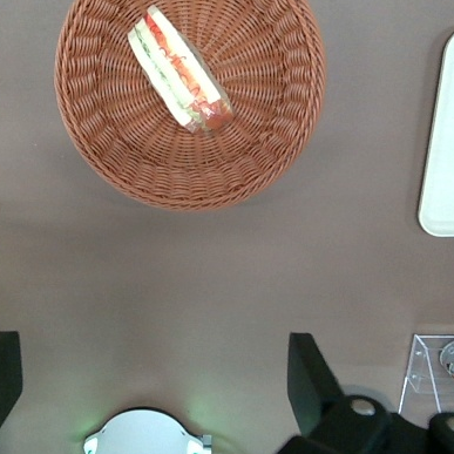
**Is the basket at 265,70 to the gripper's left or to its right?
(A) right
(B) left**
A

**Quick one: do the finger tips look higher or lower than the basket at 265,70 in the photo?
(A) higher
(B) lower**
B

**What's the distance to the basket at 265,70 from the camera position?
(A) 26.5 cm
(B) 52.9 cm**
B

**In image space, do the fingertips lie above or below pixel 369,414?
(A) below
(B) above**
B

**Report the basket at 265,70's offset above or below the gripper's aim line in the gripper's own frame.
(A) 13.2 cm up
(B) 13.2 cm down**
A

